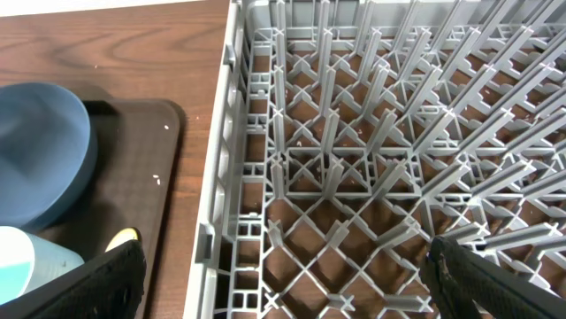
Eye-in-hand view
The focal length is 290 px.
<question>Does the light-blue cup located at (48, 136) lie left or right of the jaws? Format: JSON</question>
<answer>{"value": "left"}</answer>
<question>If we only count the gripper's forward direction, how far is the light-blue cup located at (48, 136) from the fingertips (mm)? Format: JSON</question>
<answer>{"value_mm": 276}</answer>
